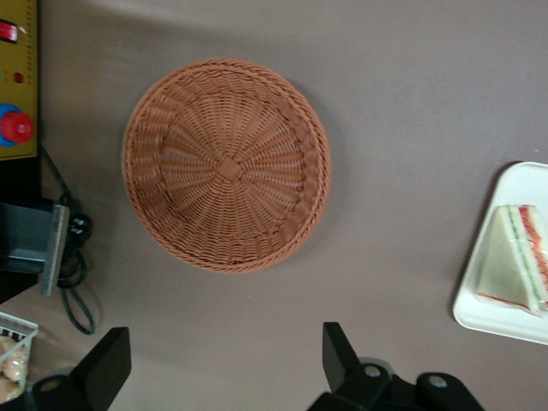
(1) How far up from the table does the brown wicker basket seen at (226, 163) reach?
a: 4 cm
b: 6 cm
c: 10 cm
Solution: b: 6 cm
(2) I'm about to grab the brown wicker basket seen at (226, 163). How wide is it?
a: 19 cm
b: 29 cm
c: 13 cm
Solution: b: 29 cm
